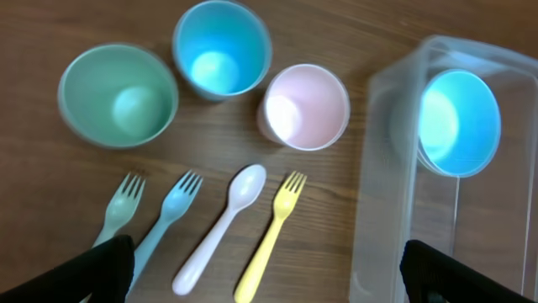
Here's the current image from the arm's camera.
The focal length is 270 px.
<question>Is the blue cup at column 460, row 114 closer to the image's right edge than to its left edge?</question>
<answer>Yes.</answer>
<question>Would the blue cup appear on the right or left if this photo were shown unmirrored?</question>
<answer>Right.</answer>
